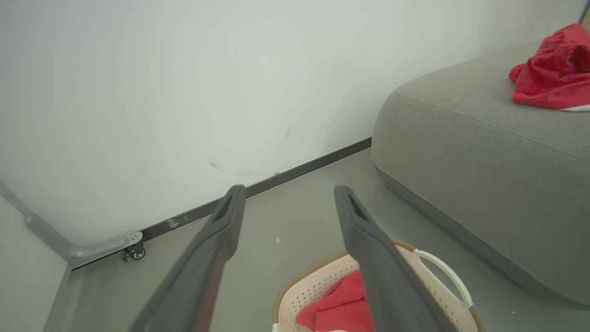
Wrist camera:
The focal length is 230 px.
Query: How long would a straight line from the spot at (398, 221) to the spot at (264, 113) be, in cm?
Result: It's about 50.1 cm.
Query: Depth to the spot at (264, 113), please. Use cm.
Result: 69.0 cm or so.
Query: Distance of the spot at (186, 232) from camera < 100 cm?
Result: Yes
